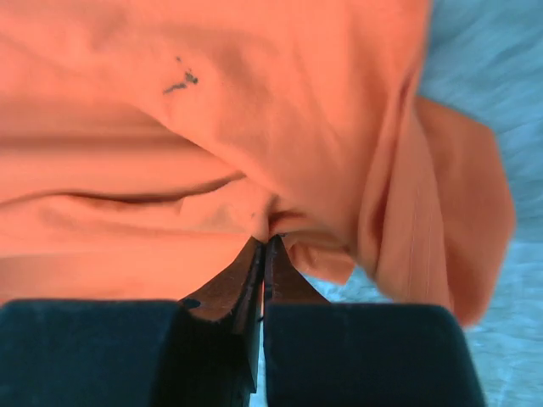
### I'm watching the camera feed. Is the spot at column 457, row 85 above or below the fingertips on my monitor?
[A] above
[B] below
A

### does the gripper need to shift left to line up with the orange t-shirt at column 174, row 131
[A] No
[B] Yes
B

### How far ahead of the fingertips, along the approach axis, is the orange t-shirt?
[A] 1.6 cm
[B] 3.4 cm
B

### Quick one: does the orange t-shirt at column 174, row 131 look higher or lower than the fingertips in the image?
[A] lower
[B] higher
B

